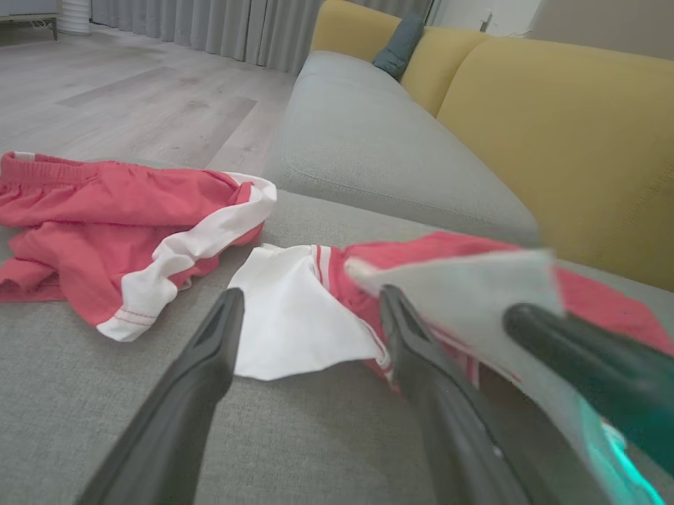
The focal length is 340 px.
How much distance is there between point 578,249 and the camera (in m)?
0.676

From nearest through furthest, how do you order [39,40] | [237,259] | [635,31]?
[237,259] < [635,31] < [39,40]

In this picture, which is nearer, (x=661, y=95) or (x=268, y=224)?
(x=268, y=224)

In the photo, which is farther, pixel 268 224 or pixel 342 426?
pixel 268 224

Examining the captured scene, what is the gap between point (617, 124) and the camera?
655 mm

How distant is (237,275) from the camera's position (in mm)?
239

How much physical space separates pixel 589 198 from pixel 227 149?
4.134ft

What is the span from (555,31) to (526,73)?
2.111ft

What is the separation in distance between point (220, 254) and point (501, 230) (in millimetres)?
556

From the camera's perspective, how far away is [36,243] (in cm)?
20.1

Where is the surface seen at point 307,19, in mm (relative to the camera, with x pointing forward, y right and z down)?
(3157, -271, -2134)

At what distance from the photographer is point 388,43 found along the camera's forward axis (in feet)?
7.482

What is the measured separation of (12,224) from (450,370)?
11.32 inches

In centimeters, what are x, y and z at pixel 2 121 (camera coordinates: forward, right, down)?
(109.6, -118.6, -47.0)

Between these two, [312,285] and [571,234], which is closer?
[312,285]

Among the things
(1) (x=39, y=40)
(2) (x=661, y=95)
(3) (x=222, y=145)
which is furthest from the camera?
(1) (x=39, y=40)

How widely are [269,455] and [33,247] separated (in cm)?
19.6

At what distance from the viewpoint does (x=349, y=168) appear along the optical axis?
62.4cm

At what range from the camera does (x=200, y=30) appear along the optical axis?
10.266 ft

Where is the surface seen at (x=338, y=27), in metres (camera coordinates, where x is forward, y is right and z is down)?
(2.422, 0.002, -1.566)

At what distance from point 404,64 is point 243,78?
125.0 centimetres

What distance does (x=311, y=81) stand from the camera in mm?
1300

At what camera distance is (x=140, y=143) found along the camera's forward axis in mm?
1257
